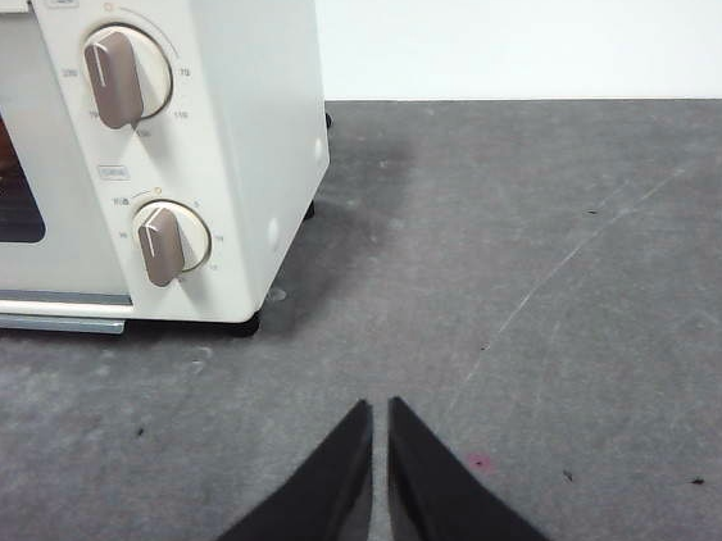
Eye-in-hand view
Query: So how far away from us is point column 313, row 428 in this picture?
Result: around 0.275 m
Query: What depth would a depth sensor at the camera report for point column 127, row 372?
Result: around 0.315 m
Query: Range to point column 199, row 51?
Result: around 0.226 m
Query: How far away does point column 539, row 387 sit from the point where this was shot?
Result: around 0.291 m
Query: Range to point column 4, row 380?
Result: around 0.314 m
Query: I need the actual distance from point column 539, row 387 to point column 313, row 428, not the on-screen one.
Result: around 0.115 m
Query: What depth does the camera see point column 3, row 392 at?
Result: around 0.306 m
